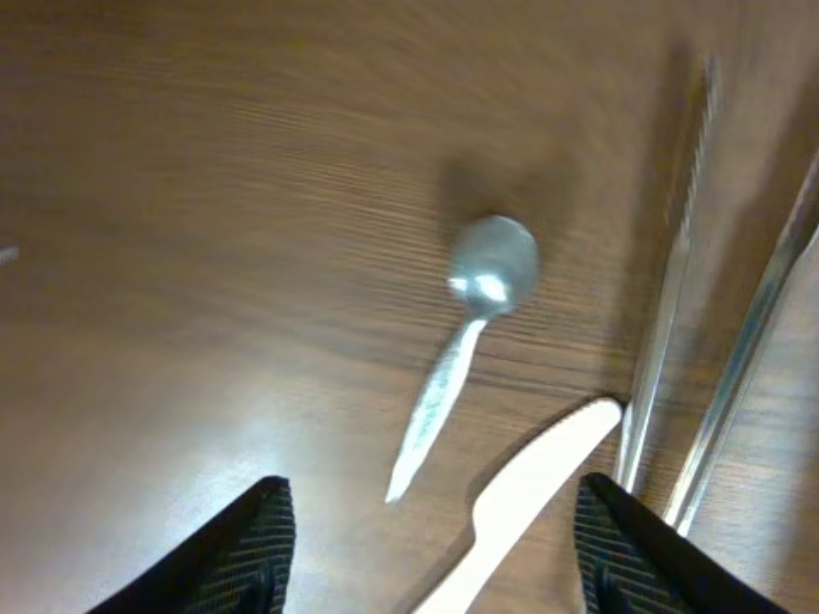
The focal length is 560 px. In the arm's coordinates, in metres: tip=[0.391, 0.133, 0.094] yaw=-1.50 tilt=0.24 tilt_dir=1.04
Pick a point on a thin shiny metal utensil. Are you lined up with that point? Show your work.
Thin shiny metal utensil: pixel (495, 253)
Spot straight below the gripper: (494, 315)
Error right in the picture ≈ 0.000 m
Error up in the picture ≈ 0.023 m
Picture right, in the arm's axes = (cos(yaw), sin(yaw)) = (cos(-1.50), sin(-1.50)) = (0.071, -0.997)
Picture up, in the arm's axes = (-sin(yaw), cos(yaw)) = (0.997, 0.071)
Move = error right · picture right + error up · picture up = 0.000 · (0.071, -0.997) + 0.023 · (0.997, 0.071) = (0.023, 0.002) m
New position = tip + move = (0.391, 0.133) + (0.023, 0.002) = (0.414, 0.135) m
Length of the move = √(0.023² + 0.002²) = 0.023 m
Lined up (within 0.02 m)? 0.023 ≥ 0.02, so no
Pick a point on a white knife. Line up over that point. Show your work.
White knife: pixel (514, 497)
Spot straight below the gripper: (494, 315)
Error right in the picture ≈ 0.011 m
Error up in the picture ≈ -0.077 m
Picture right, in the arm's axes = (cos(yaw), sin(yaw)) = (cos(-1.50), sin(-1.50)) = (0.071, -0.997)
Picture up, in the arm's axes = (-sin(yaw), cos(yaw)) = (0.997, 0.071)
Move = error right · picture right + error up · picture up = 0.011 · (0.071, -0.997) + (-0.077) · (0.997, 0.071) = (-0.076, -0.016) m
New position = tip + move = (0.391, 0.133) + (-0.076, -0.016) = (0.315, 0.117) m
Length of the move = √((-0.076)² + (-0.016)²) = 0.078 m
Lined up to begin with (within 0.02 m)? 0.078 ≥ 0.02, so no
